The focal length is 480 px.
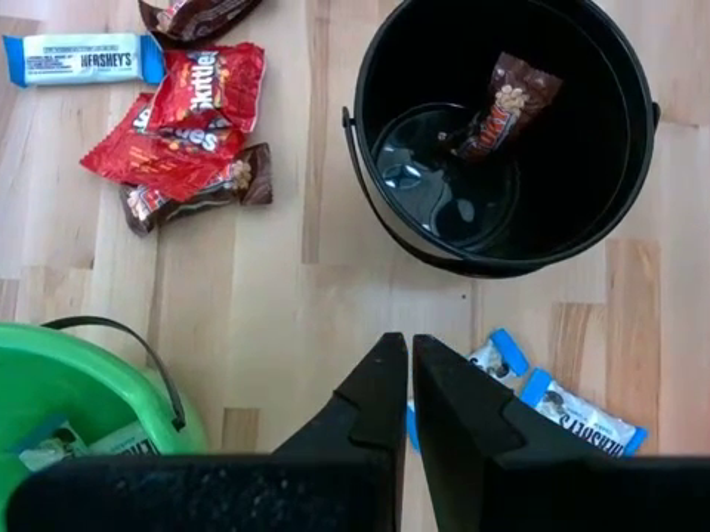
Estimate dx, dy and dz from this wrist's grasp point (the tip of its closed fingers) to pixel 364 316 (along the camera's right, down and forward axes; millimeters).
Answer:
(-6, 14, 214)

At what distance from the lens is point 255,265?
12.57 inches

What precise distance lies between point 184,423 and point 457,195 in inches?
9.20

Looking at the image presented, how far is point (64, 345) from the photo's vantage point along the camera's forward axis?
178 millimetres

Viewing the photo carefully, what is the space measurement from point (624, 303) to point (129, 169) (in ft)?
1.149

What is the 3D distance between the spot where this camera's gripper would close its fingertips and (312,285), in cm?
21.6

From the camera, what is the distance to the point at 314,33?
33.8cm

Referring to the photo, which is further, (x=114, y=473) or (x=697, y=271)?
(x=697, y=271)

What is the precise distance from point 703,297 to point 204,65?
0.388m

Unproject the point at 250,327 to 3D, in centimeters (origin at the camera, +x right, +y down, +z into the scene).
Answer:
(-6.8, 4.0, 31.5)

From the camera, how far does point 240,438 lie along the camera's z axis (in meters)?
0.308

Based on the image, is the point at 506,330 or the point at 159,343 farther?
the point at 506,330

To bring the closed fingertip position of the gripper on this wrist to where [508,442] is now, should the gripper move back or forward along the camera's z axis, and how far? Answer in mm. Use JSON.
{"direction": "back", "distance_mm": 49}

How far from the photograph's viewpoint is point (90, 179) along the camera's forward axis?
31.4 centimetres

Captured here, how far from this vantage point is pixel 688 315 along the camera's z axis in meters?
0.345

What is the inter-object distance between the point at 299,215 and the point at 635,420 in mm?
278

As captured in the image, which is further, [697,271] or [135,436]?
[697,271]

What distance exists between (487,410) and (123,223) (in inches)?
11.89

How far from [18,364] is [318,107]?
232mm

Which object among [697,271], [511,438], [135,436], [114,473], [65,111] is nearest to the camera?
[114,473]

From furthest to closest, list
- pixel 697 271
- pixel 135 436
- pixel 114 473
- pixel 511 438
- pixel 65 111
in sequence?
pixel 697 271
pixel 65 111
pixel 135 436
pixel 511 438
pixel 114 473

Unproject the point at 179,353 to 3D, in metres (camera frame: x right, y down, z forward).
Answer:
(-0.113, 0.057, 0.310)

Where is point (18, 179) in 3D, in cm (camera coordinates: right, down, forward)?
(-21.6, -5.6, 31.0)

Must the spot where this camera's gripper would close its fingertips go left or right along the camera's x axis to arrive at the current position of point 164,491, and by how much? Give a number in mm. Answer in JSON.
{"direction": "left", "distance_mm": 27}

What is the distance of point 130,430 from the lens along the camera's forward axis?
29.3 cm

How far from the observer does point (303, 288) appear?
32.1cm

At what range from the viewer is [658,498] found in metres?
0.035
